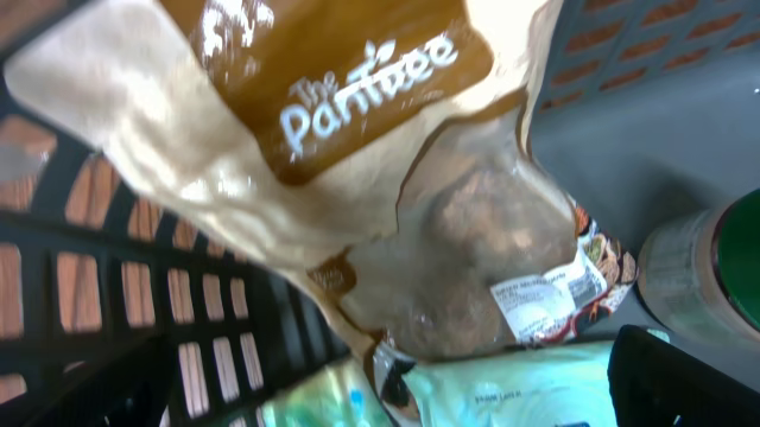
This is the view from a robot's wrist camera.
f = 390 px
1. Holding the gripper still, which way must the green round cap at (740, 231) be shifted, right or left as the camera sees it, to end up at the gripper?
left
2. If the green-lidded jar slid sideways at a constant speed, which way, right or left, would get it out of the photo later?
left
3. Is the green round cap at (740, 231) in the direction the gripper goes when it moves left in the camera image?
no
